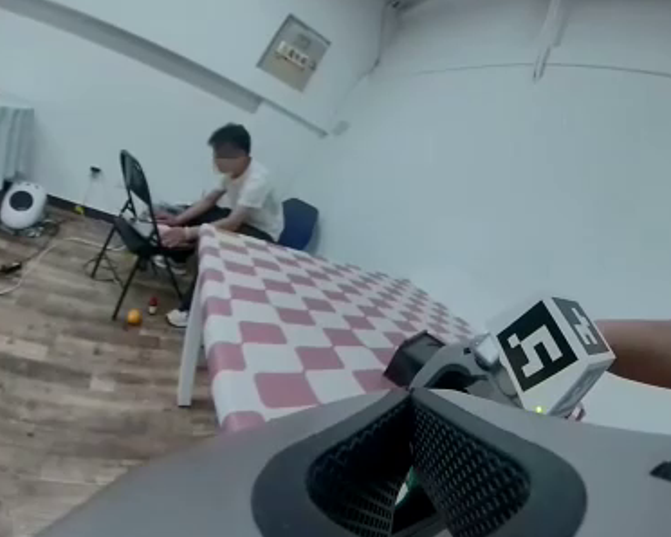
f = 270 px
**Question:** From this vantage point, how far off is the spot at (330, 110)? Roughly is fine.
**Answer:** 235 cm

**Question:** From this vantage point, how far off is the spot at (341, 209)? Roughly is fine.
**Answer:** 204 cm

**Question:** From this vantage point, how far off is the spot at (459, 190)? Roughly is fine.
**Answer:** 123 cm

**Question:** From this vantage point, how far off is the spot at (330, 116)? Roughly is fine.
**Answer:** 238 cm

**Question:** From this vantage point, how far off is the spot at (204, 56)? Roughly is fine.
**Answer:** 178 cm

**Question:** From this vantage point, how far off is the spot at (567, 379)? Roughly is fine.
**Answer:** 13 cm

